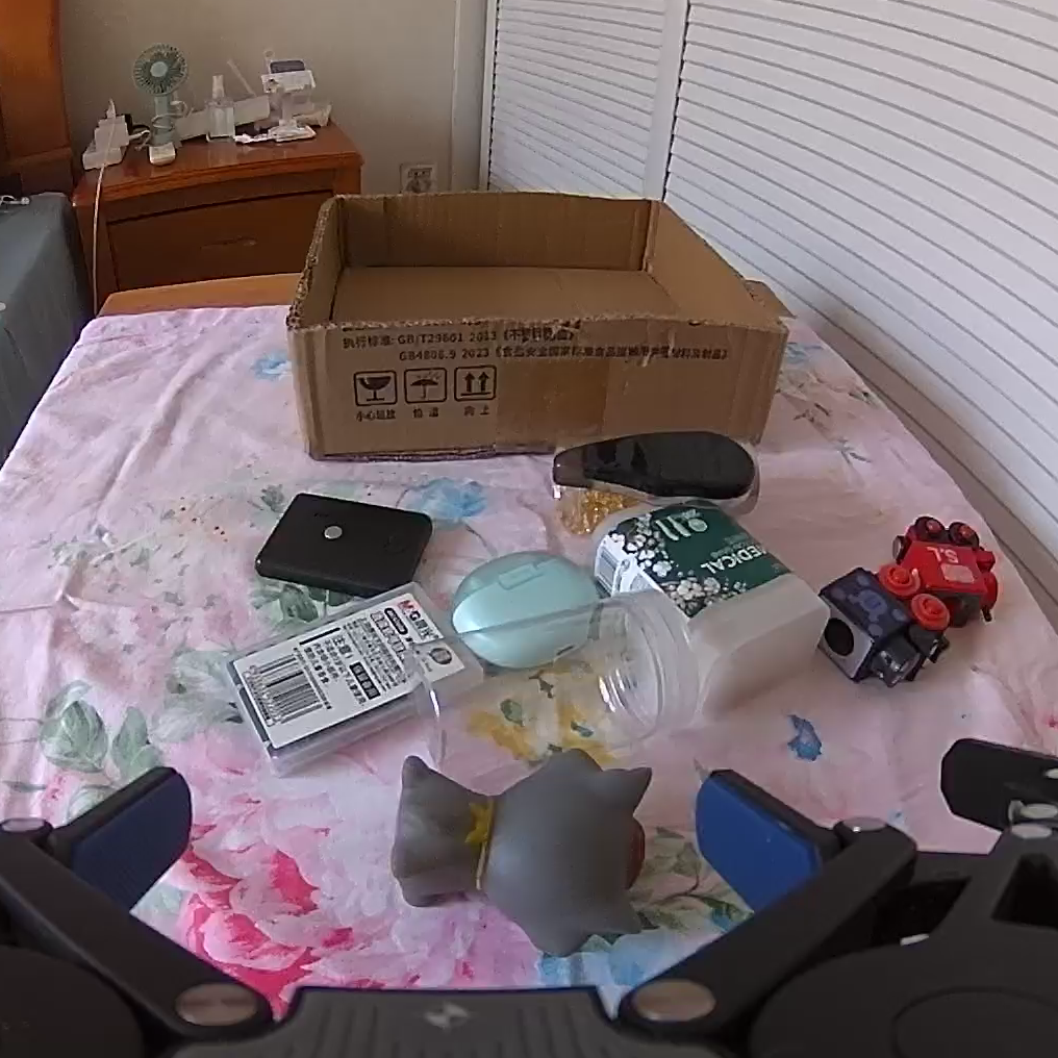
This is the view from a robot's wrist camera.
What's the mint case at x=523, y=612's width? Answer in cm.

5.8

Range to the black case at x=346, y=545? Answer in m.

0.336

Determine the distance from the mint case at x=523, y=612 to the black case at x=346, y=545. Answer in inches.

3.5

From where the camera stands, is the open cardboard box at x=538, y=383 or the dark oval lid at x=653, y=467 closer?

dark oval lid

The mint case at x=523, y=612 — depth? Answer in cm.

29.3

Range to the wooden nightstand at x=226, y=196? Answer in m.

1.083

